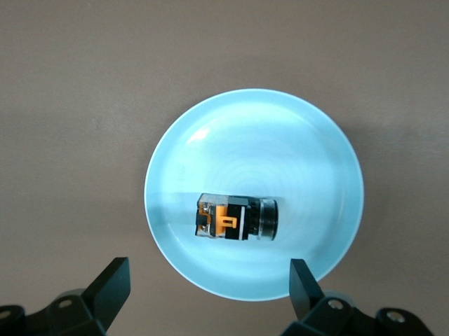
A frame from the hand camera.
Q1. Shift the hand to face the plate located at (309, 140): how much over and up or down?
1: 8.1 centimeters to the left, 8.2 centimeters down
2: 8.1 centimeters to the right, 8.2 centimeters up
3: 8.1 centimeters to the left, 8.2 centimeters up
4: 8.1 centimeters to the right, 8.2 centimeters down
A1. 2

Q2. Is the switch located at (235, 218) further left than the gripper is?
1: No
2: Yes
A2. 1

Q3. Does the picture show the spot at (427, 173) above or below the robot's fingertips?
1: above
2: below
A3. 1

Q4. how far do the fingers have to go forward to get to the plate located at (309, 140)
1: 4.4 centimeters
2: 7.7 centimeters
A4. 2

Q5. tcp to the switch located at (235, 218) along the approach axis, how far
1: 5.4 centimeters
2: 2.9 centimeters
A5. 1

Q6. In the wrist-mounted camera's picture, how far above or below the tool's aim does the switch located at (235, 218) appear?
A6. 2.0 centimeters up

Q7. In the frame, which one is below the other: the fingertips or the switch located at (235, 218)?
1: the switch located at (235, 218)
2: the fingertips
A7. 2

